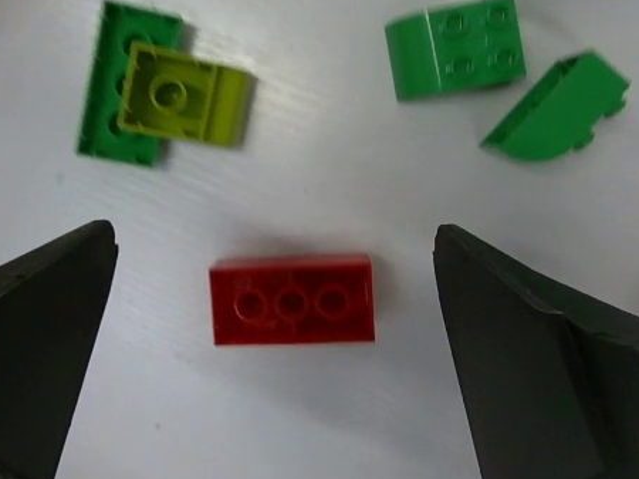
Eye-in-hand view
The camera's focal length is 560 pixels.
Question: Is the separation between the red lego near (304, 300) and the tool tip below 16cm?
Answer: Yes.

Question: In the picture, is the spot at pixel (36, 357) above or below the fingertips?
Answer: Below.

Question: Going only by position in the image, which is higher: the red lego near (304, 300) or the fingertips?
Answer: The fingertips.

